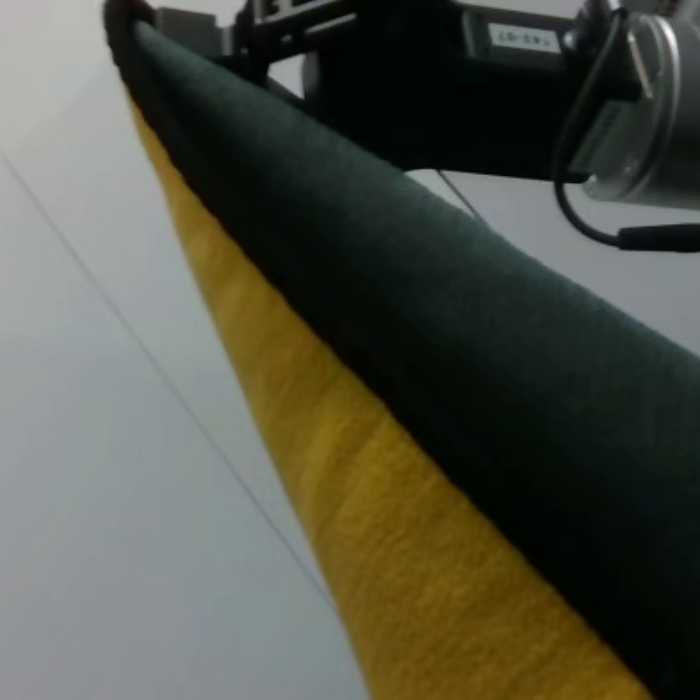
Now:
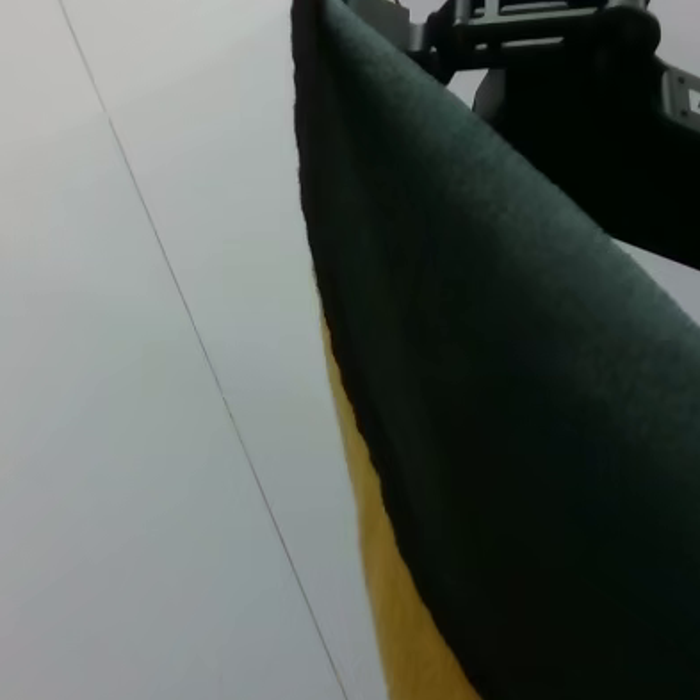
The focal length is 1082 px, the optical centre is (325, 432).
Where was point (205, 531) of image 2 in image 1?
[204, 536]
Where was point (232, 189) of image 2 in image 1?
[148, 202]
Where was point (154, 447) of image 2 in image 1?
[135, 470]
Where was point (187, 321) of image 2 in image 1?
[137, 341]
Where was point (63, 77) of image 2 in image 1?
out of view
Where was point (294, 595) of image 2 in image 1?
[303, 573]
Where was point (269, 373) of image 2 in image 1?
[228, 369]
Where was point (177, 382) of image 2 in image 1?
[141, 402]
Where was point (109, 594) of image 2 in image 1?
[127, 618]
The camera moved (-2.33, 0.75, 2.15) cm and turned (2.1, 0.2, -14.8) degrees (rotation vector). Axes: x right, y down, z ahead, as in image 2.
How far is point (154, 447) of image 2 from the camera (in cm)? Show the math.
Match in image 1: (135, 470)
Lens distortion: small
With the camera's turn undone = (135, 470) rotated by (-2.1, -0.2, 14.8) degrees = (122, 459)
Disparity in x = 122 − 154 = -32 px
Pixels from centre = 122 − 325 = -203 px
Depth = (focal length × move right − pixels from centre × move ahead) ÷ disparity = (1082 × (-2.33) − (-203) × 2.15) ÷ (-32) = (-2521.06 − (-436.45)) ÷ (-32) = -2084.61 ÷ (-32) = 65.1 cm
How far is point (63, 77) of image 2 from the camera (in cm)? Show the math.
Match in image 1: out of view, so can't triangulate
Depth by eye ≈ 77.6 cm
